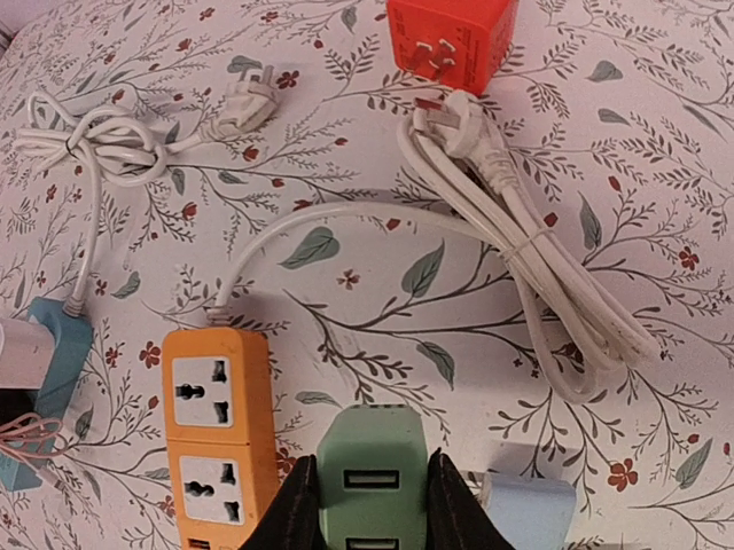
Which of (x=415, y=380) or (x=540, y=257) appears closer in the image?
(x=540, y=257)

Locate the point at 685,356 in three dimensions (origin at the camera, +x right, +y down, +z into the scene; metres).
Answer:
(0.174, 0.046, 0.163)

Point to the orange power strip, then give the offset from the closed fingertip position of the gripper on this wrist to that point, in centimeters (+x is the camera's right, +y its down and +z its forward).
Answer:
(219,425), offset (-7.1, 1.9, 7.1)

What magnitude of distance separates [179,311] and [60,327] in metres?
0.087

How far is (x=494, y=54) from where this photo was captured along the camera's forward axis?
0.631 feet

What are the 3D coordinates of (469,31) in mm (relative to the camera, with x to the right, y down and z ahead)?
(51, -122, 167)

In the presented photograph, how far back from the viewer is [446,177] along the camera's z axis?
0.176 meters

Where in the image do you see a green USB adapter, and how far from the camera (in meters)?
[369,453], 0.080 meters

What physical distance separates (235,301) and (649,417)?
23.6 centimetres

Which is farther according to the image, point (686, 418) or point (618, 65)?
point (618, 65)

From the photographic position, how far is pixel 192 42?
0.889ft

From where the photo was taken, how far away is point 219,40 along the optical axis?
264 mm

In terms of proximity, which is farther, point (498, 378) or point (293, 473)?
point (498, 378)

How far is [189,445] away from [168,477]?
59mm

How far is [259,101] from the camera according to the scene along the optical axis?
0.693ft

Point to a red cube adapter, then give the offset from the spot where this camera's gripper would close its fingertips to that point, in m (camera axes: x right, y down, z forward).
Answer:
(447,39), offset (0.041, -0.177, 0.088)

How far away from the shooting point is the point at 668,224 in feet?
0.591

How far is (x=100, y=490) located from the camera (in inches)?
7.70

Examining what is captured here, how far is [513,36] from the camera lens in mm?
223

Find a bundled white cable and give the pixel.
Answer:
(539, 276)

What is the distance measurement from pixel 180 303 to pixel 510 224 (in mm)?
186
